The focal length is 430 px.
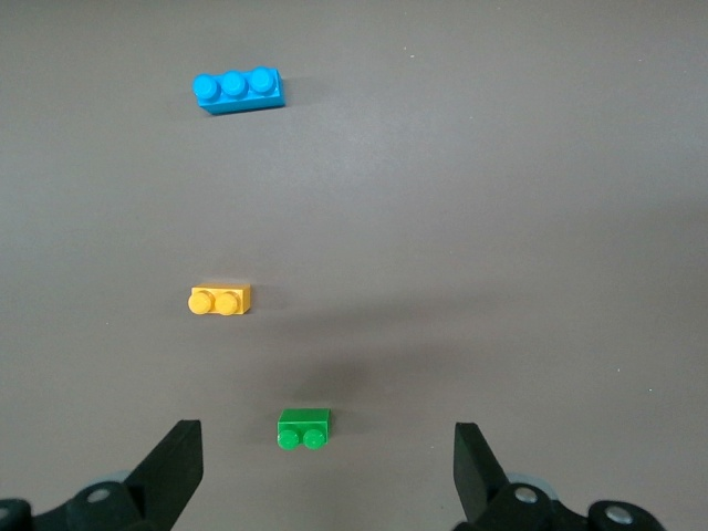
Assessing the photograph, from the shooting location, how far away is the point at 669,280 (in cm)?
54.9

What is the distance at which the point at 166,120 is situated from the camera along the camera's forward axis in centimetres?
52.0

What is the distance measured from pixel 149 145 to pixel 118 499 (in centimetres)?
50.7

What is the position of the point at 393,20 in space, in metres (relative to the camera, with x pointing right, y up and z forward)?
(0.042, 0.296, 0.503)

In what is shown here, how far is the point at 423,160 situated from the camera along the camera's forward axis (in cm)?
52.8

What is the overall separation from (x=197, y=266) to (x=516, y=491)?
509 millimetres

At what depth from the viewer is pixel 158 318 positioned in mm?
557

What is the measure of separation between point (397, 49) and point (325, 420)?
0.464m

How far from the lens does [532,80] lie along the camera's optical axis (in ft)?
1.686

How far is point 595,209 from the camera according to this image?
0.537 meters

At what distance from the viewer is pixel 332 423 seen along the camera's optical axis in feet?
1.898

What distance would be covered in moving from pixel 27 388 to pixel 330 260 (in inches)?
17.51

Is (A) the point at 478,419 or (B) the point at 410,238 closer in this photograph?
(B) the point at 410,238

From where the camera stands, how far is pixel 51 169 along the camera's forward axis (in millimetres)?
529

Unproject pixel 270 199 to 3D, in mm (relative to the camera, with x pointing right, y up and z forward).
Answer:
(-108, 88, 535)

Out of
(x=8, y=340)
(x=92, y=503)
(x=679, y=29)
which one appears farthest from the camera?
(x=8, y=340)
